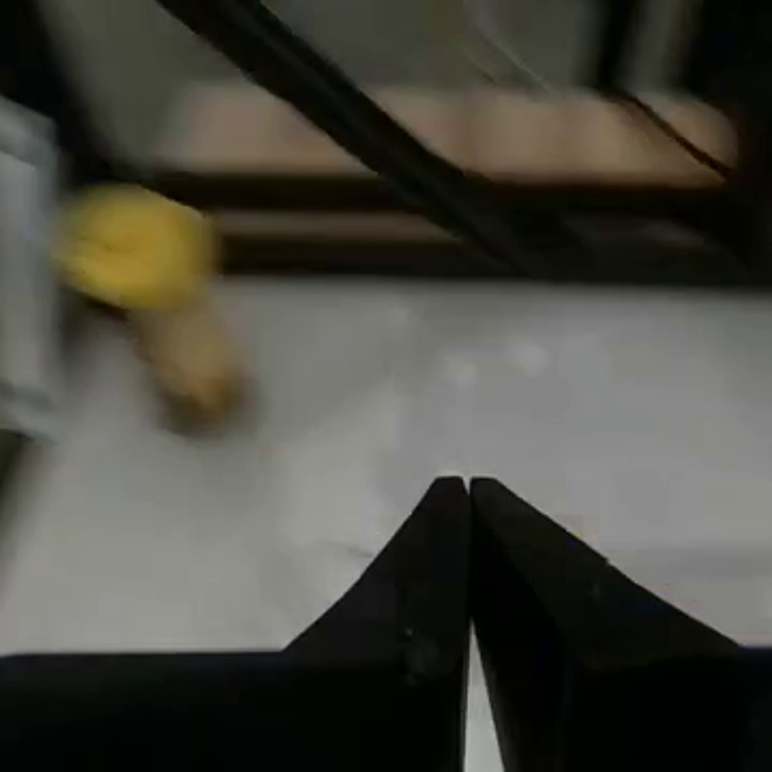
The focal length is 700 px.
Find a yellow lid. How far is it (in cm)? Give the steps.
Position in the image: (140, 243)
Edges: (67, 226), (210, 274)
Size in the image = √((210 − 67)² + (274 − 226)²) = 151 px
Real size ≈ 5.3 cm
Distance = focal length × real size ÷ size in the image = 700 × 5.3 ÷ 151 = 24.6 cm
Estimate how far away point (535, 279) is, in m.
0.38
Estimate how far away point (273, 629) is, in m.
0.28
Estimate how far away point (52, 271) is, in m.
0.34
